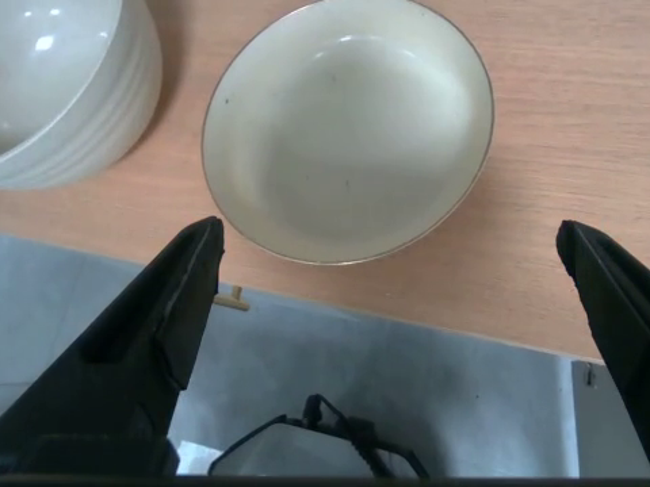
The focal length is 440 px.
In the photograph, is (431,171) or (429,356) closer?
(431,171)

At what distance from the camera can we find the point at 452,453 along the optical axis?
876mm

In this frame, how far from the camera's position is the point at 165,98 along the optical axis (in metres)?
0.294

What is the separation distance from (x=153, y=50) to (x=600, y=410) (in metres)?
0.722

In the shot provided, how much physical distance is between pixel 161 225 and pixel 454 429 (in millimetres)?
818

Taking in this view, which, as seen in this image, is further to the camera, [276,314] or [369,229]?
[276,314]

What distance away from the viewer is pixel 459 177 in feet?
0.708

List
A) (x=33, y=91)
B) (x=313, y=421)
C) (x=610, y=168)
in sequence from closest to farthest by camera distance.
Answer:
(x=610, y=168) → (x=33, y=91) → (x=313, y=421)

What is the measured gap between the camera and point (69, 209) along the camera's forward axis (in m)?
0.283

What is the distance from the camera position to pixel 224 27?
0.304 meters

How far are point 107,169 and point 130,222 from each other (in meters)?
0.044

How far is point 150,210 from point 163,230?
0.66 inches

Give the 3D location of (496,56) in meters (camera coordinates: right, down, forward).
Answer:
(0.098, -0.107, 0.243)

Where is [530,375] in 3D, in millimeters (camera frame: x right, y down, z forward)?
(416, 268, 865)

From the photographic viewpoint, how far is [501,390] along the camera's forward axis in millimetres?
874

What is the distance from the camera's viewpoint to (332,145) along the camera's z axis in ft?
0.819

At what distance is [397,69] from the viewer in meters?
0.248

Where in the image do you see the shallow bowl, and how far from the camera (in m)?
(351,129), 0.250 m
